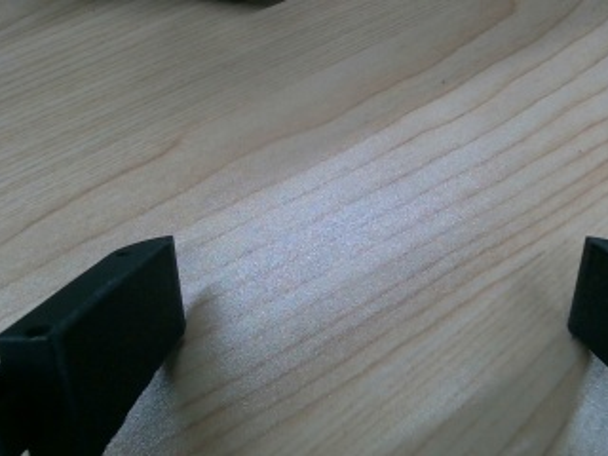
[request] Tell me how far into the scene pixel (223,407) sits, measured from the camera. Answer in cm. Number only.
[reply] 10.8
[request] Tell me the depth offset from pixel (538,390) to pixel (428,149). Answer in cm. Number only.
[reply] 3.4
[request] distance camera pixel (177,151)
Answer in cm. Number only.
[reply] 14.3
